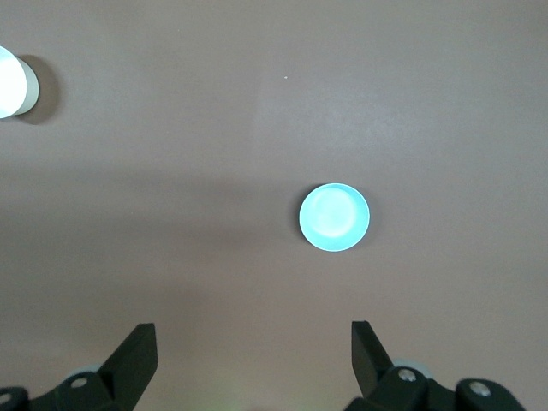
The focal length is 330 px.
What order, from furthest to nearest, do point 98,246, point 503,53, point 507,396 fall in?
point 98,246, point 503,53, point 507,396

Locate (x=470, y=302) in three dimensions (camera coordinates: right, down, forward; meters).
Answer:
(0.368, 0.181, 0.622)

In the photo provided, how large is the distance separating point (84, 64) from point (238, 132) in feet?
0.981

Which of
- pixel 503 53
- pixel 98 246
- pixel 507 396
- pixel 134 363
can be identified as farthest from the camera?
pixel 98 246

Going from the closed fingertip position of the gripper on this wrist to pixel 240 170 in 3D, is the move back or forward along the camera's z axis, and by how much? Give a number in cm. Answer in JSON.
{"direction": "forward", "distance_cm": 43.8}

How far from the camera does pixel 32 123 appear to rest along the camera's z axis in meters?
0.608

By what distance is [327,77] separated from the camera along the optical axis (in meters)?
0.565

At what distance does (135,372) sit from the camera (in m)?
0.127

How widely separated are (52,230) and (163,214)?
22.9 centimetres

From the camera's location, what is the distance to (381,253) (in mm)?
615

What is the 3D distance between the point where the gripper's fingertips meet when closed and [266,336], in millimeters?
531

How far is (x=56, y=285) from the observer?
2.172 ft

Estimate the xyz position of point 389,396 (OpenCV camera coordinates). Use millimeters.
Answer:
(32, 54, 94)

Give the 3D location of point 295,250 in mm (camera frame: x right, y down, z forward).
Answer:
(37, 82, 622)

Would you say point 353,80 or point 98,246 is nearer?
point 353,80

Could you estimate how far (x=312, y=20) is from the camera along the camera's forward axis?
0.550 metres

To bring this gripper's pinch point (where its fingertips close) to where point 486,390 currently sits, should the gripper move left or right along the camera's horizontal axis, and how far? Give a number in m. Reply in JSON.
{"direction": "right", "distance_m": 0.070}

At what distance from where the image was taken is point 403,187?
59.1cm

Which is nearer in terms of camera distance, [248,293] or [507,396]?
[507,396]

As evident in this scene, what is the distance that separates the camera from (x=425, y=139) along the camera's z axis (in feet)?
1.883

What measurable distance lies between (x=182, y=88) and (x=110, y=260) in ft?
1.177

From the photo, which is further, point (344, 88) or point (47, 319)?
point (47, 319)

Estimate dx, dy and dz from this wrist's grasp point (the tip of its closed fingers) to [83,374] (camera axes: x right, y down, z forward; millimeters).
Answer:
(-51, -6, -58)

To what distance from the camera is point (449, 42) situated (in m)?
0.544

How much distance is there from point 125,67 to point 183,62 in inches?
4.15

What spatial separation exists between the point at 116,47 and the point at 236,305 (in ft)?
1.701

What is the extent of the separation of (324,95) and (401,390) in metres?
0.536
